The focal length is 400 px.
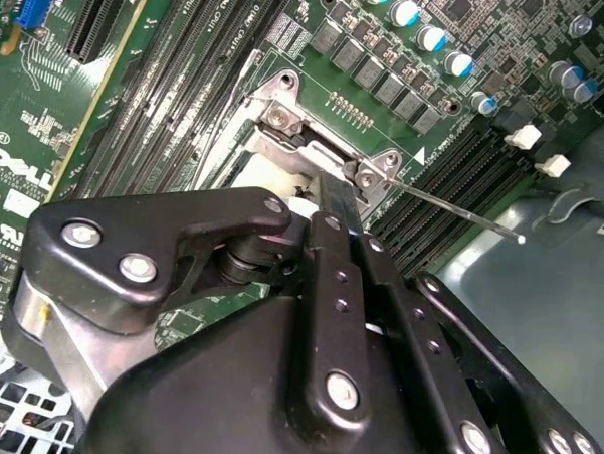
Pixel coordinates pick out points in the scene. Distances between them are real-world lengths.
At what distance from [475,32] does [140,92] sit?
130 millimetres

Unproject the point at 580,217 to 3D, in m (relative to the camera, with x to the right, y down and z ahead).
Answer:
(0.113, -0.004, 0.162)

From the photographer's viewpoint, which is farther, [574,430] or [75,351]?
[574,430]

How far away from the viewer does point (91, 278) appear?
63 millimetres

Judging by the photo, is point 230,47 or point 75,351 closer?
point 75,351

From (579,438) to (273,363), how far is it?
2.73 inches

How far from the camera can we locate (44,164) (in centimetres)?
16.9

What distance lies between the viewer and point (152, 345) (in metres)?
0.070

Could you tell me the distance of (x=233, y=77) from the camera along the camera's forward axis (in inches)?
6.00

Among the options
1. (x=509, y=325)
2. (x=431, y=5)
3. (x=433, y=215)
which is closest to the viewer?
(x=431, y=5)

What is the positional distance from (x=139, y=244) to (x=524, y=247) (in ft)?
0.551

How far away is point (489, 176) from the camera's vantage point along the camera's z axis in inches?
7.00

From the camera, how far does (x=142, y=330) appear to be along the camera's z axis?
0.070 meters

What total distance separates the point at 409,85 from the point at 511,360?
106 mm

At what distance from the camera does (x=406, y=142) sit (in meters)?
0.171

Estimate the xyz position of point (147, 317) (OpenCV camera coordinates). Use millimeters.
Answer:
(-27, 16, 68)

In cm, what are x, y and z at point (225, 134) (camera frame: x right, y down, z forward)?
(-3.2, -3.8, 16.4)

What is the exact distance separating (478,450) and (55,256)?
74mm

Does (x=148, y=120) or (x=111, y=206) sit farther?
(x=148, y=120)

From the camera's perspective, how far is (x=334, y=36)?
0.467 feet

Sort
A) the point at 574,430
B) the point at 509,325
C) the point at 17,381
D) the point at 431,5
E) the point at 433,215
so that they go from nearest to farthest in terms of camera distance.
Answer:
the point at 574,430
the point at 431,5
the point at 509,325
the point at 433,215
the point at 17,381

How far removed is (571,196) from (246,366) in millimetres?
160

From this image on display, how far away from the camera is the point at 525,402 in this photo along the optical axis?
0.294ft
